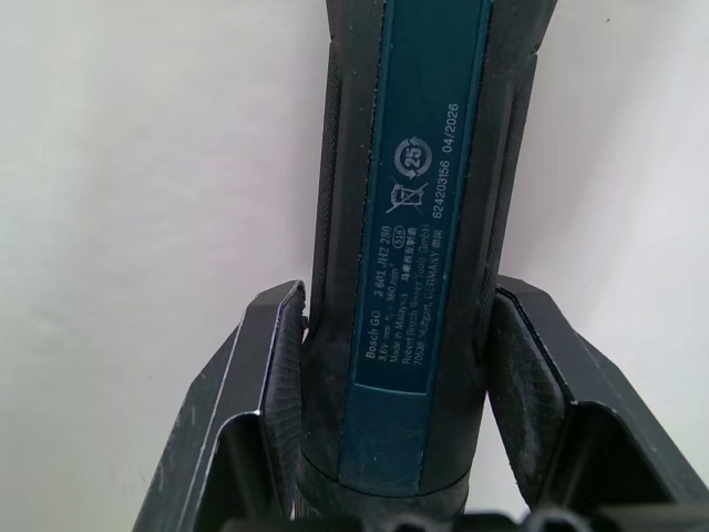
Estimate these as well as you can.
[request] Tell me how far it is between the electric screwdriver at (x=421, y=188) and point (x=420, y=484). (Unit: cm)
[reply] Around 5.8 centimeters.
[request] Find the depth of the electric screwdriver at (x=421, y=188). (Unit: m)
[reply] Around 0.068 meters.
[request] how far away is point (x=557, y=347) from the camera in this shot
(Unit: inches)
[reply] 2.6 inches.
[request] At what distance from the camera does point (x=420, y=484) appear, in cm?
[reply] It's roughly 8.5 centimeters from the lens.
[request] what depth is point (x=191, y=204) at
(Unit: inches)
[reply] The depth is 4.3 inches.
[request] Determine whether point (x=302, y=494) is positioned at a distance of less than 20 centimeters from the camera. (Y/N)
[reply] Y
